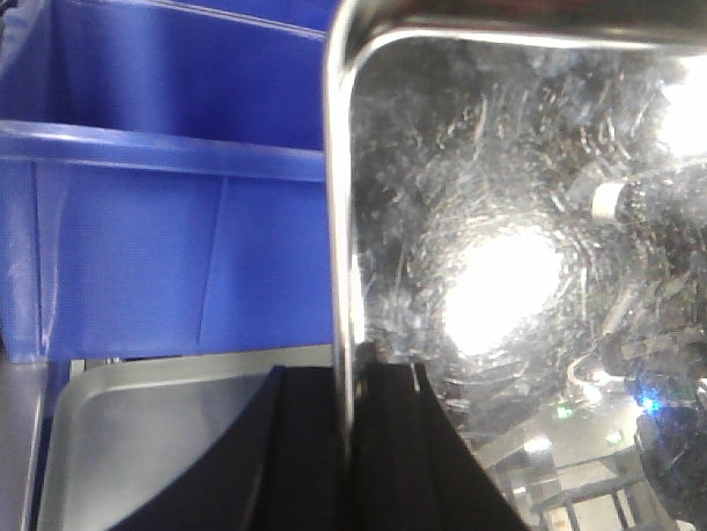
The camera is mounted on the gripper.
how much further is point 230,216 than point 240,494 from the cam Roughly 27.6 cm.
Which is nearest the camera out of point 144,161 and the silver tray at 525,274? The silver tray at 525,274.
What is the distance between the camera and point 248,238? Roughly 37.0 cm.
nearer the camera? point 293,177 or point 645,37 Point 645,37.
